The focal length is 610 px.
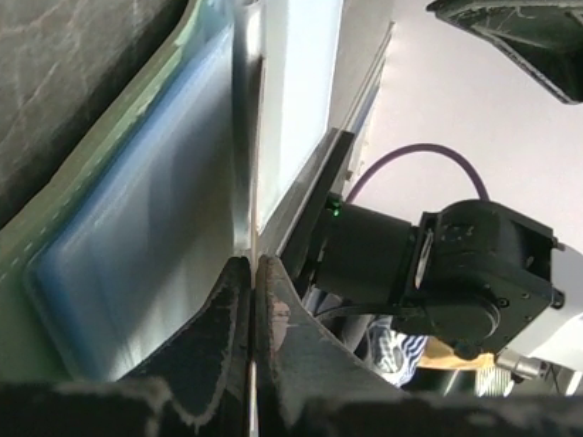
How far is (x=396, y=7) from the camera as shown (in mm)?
617

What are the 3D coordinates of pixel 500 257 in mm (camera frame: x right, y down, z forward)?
(122, 23, 368)

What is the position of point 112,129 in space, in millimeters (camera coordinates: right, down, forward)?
(-28, -14, 94)

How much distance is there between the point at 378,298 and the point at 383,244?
0.114 ft

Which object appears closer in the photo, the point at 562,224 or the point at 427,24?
the point at 427,24

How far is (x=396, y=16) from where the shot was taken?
624 millimetres

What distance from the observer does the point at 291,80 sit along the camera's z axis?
164 millimetres

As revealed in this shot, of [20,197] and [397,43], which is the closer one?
[20,197]

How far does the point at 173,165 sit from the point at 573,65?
153 millimetres

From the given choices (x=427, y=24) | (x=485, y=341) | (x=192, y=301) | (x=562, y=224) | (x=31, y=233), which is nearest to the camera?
(x=31, y=233)

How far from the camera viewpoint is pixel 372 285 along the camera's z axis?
39.8 centimetres

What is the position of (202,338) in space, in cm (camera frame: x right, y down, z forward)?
(-1.3, 1.8, 9.2)

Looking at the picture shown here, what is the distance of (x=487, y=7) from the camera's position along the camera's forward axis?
16.4 centimetres

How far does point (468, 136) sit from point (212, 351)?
639 mm

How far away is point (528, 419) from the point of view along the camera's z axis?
0.109 ft

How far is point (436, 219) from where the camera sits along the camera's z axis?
42.0 centimetres

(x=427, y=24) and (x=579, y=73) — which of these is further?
(x=427, y=24)

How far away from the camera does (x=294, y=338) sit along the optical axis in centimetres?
9.2

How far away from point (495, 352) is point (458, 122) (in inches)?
13.78

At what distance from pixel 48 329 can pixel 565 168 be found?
666 mm

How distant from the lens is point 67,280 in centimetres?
8.9

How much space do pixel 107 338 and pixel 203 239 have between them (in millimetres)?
41

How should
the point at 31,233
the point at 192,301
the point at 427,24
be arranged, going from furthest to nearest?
1. the point at 427,24
2. the point at 192,301
3. the point at 31,233
